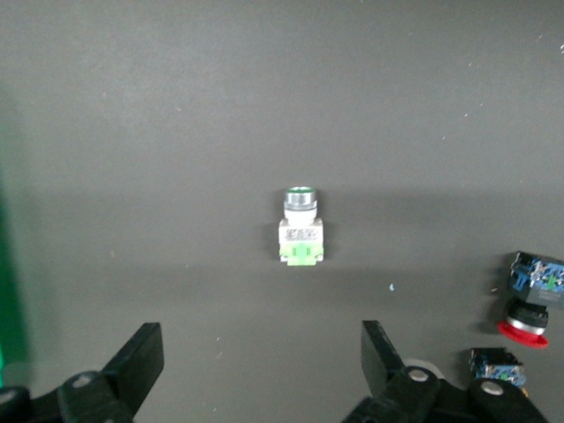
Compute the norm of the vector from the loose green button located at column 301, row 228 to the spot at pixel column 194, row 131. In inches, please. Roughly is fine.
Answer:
5 inches
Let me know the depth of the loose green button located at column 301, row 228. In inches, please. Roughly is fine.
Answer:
11 inches
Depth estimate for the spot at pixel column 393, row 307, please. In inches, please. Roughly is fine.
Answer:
13 inches
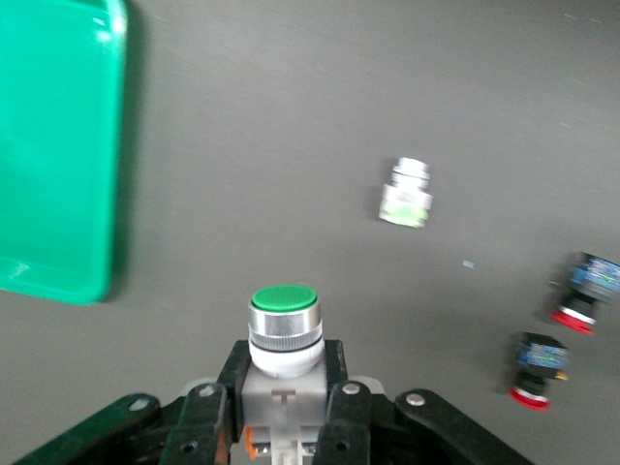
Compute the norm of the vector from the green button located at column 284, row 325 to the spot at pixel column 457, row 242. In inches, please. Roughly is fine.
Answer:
12 inches
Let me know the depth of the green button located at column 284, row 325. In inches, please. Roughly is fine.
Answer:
5 inches
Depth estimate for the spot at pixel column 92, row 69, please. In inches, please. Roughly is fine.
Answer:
15 inches
